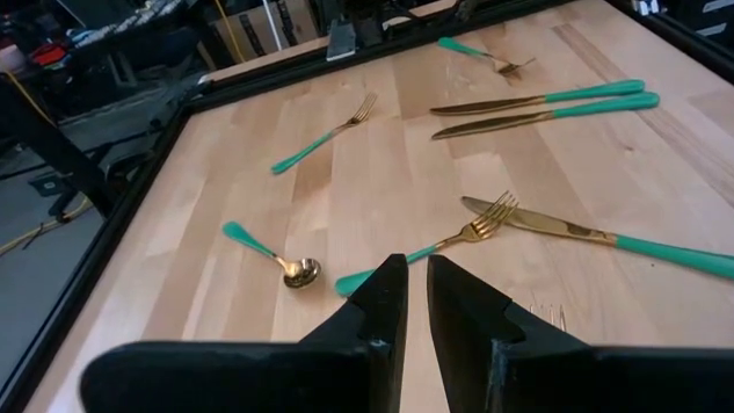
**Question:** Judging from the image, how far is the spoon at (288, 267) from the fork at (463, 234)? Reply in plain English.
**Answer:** The fork at (463, 234) lies at a distance from the spoon at (288, 267) of about 16.7 cm.

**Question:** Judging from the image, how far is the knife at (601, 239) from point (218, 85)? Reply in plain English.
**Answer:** Point (218, 85) lies at a distance from the knife at (601, 239) of about 68.7 cm.

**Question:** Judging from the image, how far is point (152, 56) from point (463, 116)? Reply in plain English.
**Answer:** Point (463, 116) lies at a distance from point (152, 56) of about 300.0 cm.

